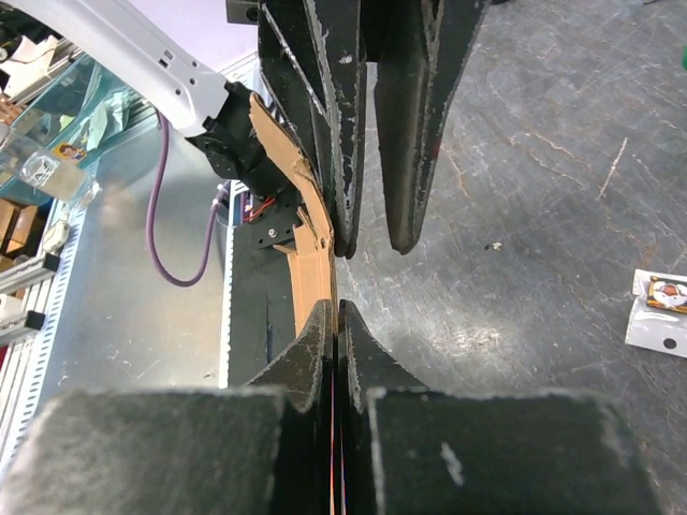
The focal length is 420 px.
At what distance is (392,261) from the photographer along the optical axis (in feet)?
1.454

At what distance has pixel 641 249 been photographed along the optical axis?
34.2cm

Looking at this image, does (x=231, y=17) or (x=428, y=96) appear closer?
(x=428, y=96)

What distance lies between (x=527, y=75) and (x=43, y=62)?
4.171ft

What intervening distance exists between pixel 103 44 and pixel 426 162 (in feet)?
1.185

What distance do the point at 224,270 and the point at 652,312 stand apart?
452mm

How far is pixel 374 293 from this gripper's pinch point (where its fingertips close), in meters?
0.291

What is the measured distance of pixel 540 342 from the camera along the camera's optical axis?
0.348m

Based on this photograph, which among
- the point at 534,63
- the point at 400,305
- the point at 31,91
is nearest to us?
the point at 400,305

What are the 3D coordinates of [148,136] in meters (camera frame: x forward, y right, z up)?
(0.782, -0.362, 0.228)

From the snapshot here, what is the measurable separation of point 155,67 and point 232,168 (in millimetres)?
125

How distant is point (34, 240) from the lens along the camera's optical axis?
2.336 m

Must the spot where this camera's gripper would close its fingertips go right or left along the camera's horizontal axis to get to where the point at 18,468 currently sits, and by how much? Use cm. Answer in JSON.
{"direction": "left", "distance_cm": 2.1}

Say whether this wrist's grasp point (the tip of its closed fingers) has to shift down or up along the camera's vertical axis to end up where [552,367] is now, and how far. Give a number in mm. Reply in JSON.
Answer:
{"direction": "down", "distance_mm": 70}

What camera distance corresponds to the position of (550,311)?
0.354 meters

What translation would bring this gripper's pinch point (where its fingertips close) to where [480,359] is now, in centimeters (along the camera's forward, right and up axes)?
(21.5, 12.3, -7.0)

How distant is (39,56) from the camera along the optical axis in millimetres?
1163

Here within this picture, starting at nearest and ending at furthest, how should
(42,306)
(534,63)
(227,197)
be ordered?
(534,63), (227,197), (42,306)

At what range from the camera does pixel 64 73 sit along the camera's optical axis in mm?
1061

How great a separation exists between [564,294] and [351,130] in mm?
315

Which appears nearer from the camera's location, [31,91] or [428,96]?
[428,96]

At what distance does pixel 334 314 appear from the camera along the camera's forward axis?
130mm

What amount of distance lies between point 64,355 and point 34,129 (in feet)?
2.309

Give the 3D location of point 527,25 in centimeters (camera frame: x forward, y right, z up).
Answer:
(49.2, 22.0, 27.6)

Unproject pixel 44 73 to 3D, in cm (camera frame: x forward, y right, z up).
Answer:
(111.8, -80.1, 49.8)

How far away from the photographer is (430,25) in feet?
0.348

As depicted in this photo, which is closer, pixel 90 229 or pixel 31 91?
pixel 90 229
